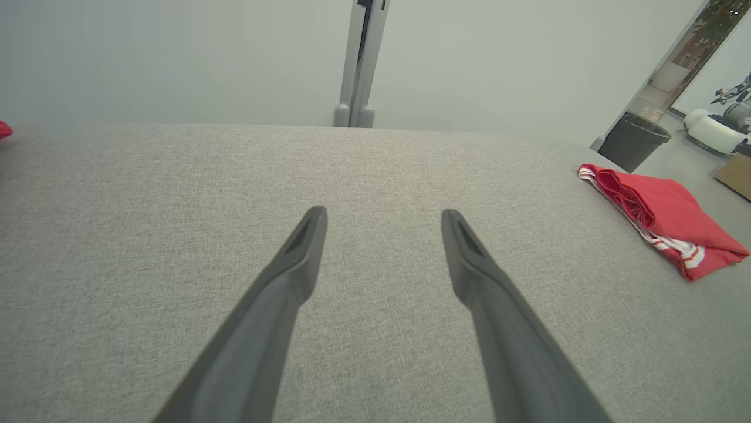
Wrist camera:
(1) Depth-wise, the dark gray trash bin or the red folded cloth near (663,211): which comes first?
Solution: the red folded cloth
